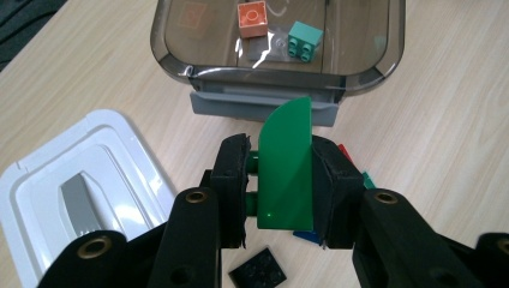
(1) If you stood in front of the camera, facing it, which way, left or right, would you turn your head to look straight at the white lid?
Solution: right
(2) If a hook dragged the white lid horizontally until it lined up with the picture's centre, would it move left or right?
Solution: right
(3) If depth is the z coordinate along the optical axis, pointing away from the lens, is the depth of the green block near 286,167 lower than that of the grey handle?
Solution: yes
